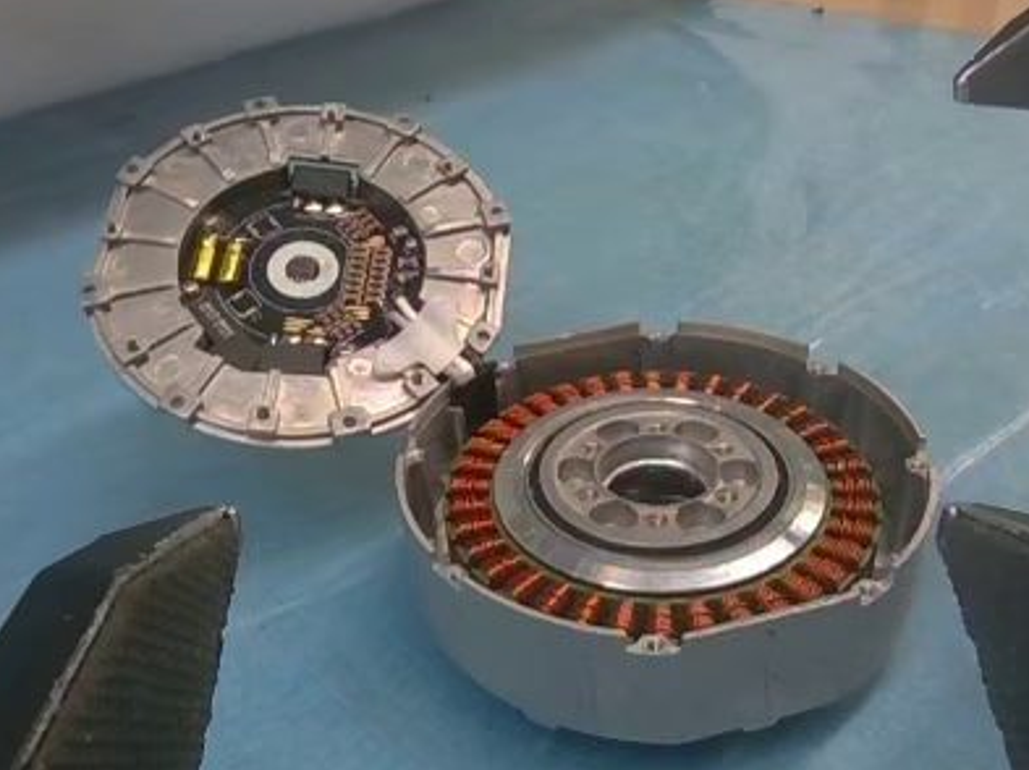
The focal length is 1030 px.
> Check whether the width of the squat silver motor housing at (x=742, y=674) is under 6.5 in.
Yes
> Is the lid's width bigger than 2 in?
Yes
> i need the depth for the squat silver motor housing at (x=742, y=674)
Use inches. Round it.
6 in
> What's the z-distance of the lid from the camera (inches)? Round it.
9 in
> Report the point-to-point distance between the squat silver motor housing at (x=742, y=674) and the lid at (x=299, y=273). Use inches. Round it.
5 in
